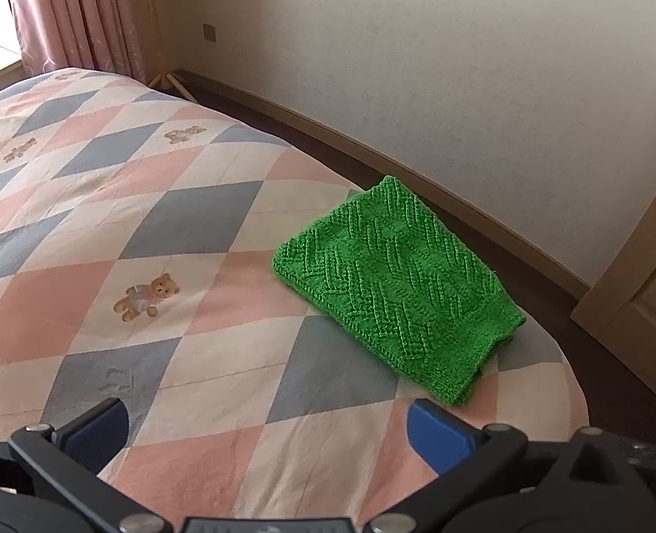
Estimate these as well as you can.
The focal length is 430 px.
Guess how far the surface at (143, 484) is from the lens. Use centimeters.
Around 35.2cm.
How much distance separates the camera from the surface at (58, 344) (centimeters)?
Somewhere near 43.3cm.
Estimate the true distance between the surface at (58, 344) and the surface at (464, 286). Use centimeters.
Best guess: 50.1cm.
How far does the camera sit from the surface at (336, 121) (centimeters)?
Somewhere near 169.8cm.
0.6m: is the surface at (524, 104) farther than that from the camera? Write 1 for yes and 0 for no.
1
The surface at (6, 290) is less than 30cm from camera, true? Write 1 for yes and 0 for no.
0
